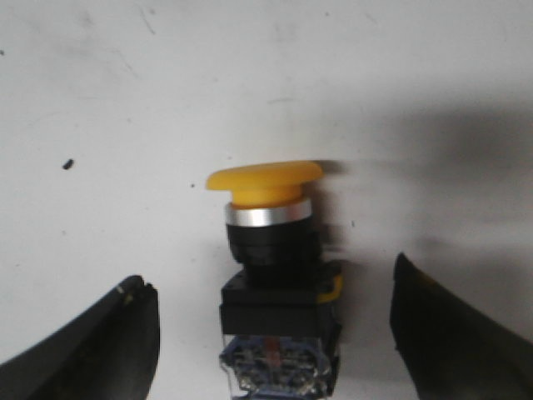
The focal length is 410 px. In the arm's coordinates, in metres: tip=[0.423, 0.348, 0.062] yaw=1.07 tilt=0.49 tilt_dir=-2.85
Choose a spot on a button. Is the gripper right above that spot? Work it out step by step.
Button: pixel (276, 275)
Where the gripper would land: (287, 292)
Offset right in the image ≈ -0.005 m
Offset up in the image ≈ 0.004 m
Image right, in the arm's axes = (cos(yaw), sin(yaw)) = (cos(1.07), sin(1.07)) = (0.480, 0.877)
Image up, in the arm's axes = (-sin(yaw), cos(yaw)) = (-0.877, 0.480)
Move = offset right · image right + offset up · image up = -0.005 · (0.480, 0.877) + 0.004 · (-0.877, 0.480) = (-0.006, -0.002) m
Target = tip + move = (0.423, 0.348) + (-0.006, -0.002) = (0.417, 0.346) m
Distance to move = √((-0.006)² + (-0.002)²) = 0.006 m
Lined up (within 0.02 m)? 0.006 < 0.02, so yes
